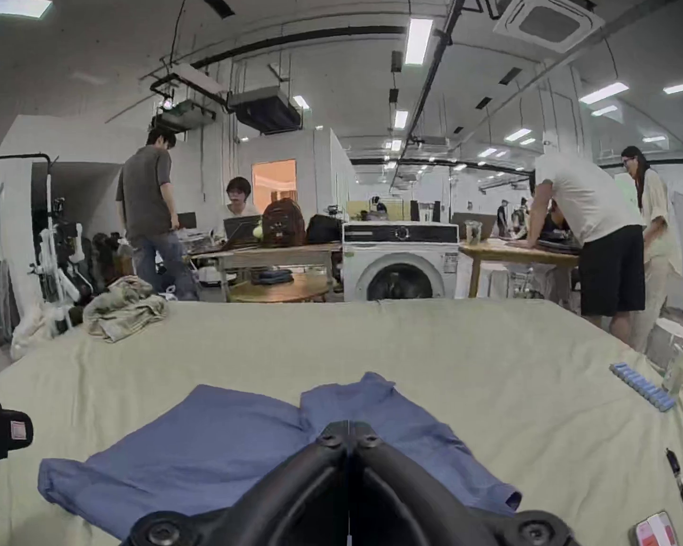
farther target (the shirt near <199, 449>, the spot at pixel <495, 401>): The spot at pixel <495, 401>.
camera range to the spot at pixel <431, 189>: 7.49 m.
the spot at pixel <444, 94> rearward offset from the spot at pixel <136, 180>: 5.08 m.
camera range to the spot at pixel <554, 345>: 0.53 m.
